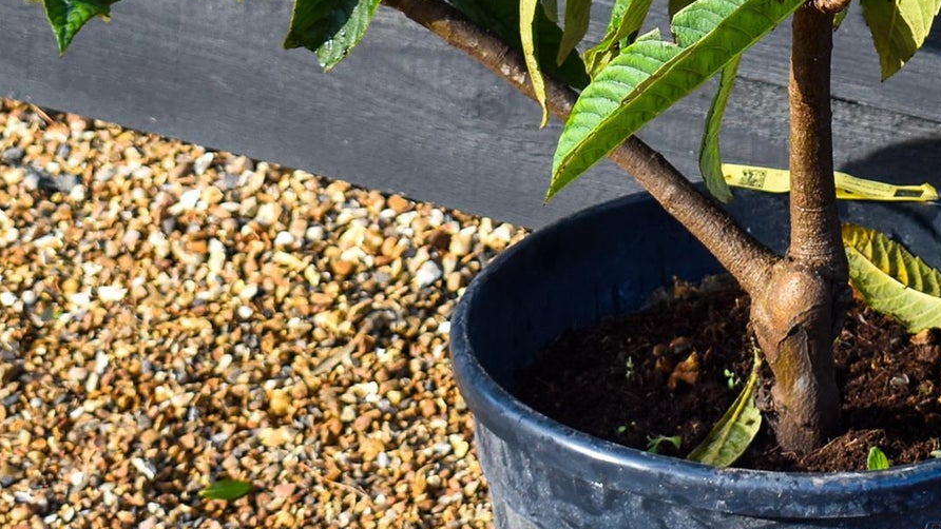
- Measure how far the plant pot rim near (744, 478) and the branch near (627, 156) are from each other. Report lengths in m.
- 0.22 m
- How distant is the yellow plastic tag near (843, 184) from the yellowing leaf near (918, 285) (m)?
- 0.08 m
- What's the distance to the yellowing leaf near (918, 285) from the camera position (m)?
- 1.70 m
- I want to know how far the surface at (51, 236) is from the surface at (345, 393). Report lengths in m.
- 0.36 m
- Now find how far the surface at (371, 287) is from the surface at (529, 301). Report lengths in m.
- 0.60 m
